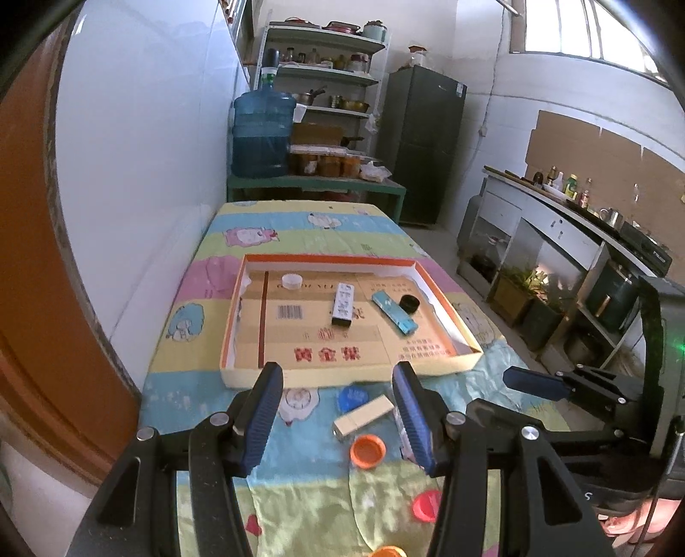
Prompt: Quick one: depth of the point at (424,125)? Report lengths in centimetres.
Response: Estimated at 174.2 cm.

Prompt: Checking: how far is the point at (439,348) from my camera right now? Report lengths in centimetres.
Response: The depth is 33.0 cm.

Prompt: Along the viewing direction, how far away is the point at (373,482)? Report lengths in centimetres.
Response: Roughly 18.5 cm.

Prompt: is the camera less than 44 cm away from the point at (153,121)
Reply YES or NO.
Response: YES.

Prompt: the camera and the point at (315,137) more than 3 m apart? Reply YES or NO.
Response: NO.

